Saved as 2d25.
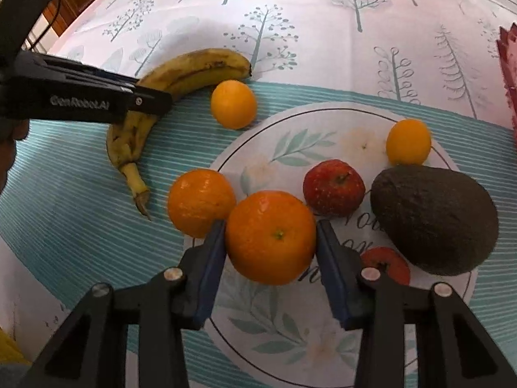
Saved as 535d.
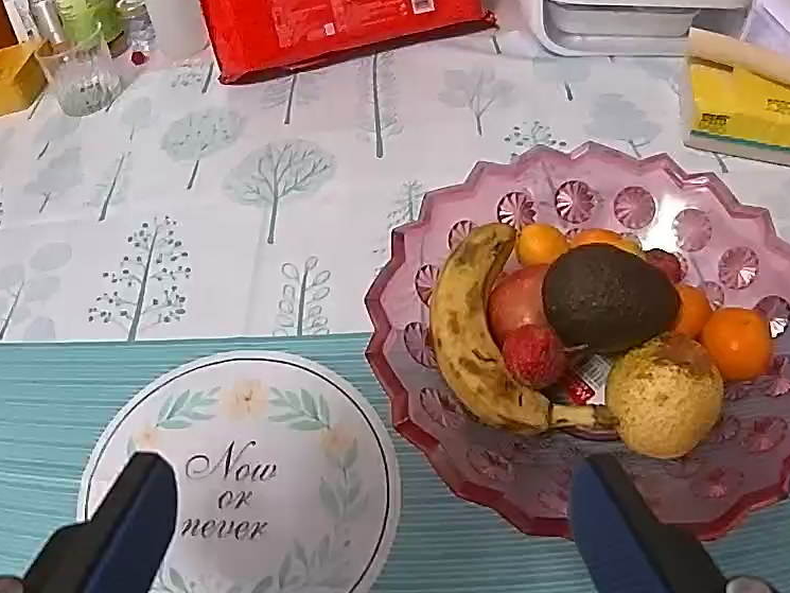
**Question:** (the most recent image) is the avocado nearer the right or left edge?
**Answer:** right

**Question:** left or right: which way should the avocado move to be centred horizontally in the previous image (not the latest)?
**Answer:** left

